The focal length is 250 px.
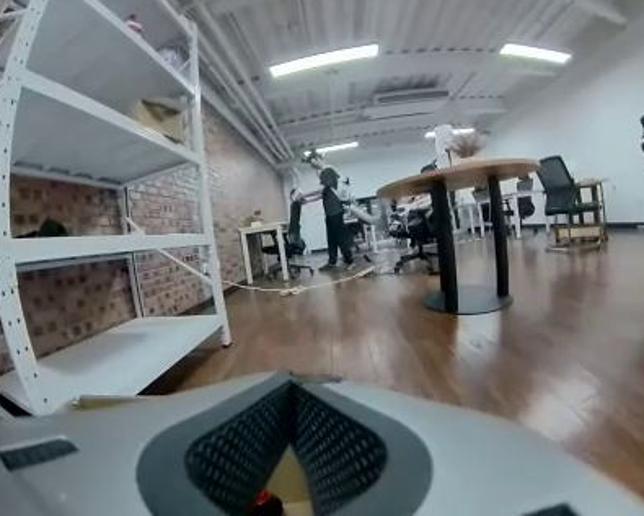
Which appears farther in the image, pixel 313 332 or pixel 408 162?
pixel 408 162

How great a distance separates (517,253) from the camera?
2.617 metres

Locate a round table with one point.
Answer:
[462,180]

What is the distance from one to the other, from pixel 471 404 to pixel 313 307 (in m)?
1.304

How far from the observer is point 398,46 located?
273.8 cm

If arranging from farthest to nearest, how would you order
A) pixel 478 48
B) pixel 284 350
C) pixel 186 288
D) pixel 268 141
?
pixel 268 141, pixel 478 48, pixel 186 288, pixel 284 350

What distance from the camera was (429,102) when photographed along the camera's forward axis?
12.596ft

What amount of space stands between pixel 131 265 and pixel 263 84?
328.9 centimetres

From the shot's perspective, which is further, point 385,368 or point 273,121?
point 273,121

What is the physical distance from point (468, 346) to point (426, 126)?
5671 mm

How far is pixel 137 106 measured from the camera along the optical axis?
0.703 meters

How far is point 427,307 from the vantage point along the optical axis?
1.448m

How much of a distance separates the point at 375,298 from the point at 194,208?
70.81 inches

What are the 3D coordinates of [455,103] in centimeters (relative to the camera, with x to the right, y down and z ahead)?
(279.5, -306.4, 426.2)

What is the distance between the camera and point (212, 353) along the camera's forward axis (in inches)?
45.08

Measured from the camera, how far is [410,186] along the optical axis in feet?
4.198

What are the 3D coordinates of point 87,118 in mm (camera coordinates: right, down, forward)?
(-688, -417, 473)

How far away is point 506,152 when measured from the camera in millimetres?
4275
